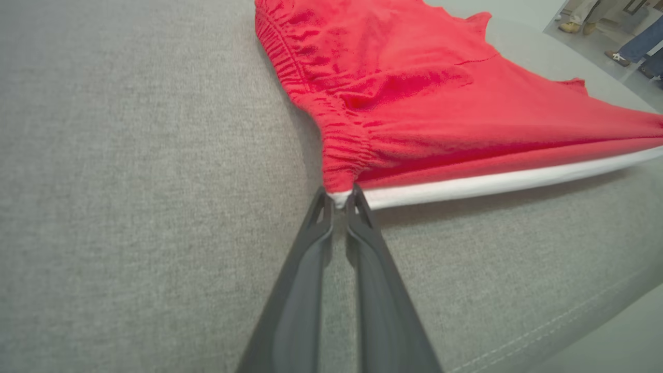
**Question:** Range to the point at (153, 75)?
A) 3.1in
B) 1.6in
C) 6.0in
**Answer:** C)

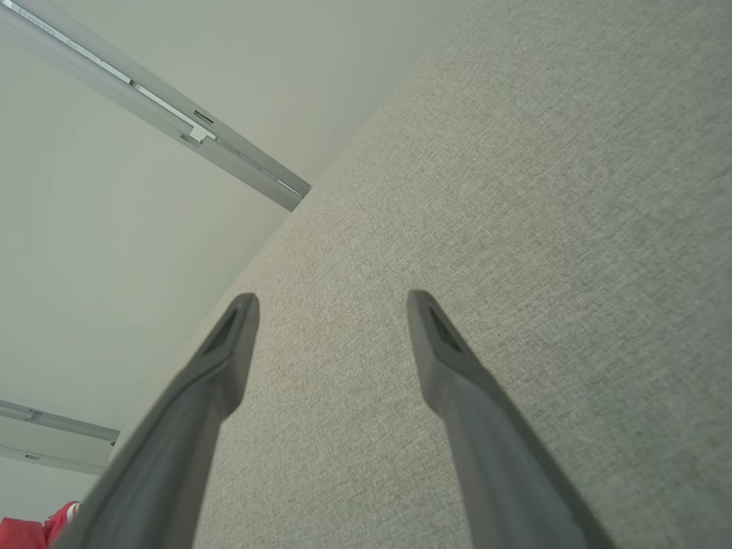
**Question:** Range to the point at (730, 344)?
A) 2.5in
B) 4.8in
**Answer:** B)

